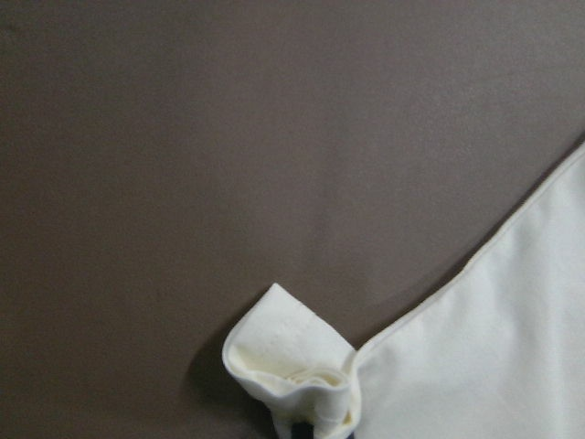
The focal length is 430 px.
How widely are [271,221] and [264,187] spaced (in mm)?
13

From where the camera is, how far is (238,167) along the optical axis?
0.532 feet

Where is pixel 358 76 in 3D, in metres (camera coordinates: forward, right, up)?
(0.174, 0.027, 0.059)

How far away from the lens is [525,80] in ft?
0.61

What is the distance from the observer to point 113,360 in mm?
149

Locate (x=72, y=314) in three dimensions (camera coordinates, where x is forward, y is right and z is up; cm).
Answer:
(14.8, -7.7, -3.2)

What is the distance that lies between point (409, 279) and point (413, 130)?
6.1 cm

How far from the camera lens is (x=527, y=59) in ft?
0.62

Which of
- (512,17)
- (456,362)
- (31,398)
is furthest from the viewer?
(512,17)

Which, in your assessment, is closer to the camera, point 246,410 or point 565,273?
point 246,410

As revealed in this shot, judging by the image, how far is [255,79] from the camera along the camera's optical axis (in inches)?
6.54

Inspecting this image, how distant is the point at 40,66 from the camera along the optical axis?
15.3cm

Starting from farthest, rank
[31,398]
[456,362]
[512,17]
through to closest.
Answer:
[512,17], [456,362], [31,398]

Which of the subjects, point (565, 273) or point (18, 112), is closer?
point (18, 112)

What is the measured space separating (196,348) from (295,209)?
0.207 ft

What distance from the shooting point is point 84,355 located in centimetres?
14.7

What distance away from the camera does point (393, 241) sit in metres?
0.17

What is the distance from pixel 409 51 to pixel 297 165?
6.9cm

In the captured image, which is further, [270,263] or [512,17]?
[512,17]

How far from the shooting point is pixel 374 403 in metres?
0.16

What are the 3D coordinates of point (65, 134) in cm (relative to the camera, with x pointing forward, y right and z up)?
(15.2, -8.2, 3.1)

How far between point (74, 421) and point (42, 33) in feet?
0.45

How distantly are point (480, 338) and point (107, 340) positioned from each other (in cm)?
14.2
